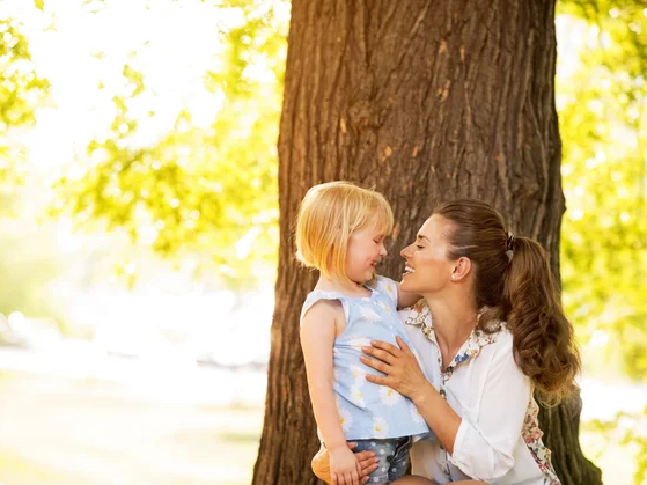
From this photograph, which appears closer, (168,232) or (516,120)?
(516,120)

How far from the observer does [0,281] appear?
33.0 metres

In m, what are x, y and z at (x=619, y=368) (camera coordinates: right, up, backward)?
(7.15, -3.05, -20.92)

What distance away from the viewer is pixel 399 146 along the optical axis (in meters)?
3.75

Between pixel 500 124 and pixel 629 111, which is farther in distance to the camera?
pixel 629 111

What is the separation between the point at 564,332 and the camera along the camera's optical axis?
3176 millimetres

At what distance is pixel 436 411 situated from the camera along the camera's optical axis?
9.74ft

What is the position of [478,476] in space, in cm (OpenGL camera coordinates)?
(53, -80, -297)

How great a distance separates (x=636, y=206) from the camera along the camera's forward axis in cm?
778

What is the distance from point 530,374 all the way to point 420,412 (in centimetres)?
41

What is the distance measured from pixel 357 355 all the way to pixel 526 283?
0.68 metres

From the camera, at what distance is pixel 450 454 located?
120 inches

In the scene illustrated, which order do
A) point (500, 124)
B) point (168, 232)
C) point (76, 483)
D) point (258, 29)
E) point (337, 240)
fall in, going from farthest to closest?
point (76, 483) → point (168, 232) → point (258, 29) → point (500, 124) → point (337, 240)

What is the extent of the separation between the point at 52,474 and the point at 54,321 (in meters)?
22.7

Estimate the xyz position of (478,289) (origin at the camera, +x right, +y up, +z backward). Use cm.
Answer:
(59, -18, -331)

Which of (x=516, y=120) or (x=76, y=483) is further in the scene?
(x=76, y=483)

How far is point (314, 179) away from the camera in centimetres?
389

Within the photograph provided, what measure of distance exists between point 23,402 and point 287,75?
2115 centimetres

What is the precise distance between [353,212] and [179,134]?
4138mm

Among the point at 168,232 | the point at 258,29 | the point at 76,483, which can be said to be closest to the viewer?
the point at 258,29

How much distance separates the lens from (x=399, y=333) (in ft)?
10.5

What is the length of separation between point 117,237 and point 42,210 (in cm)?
211

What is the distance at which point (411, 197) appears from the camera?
371 cm
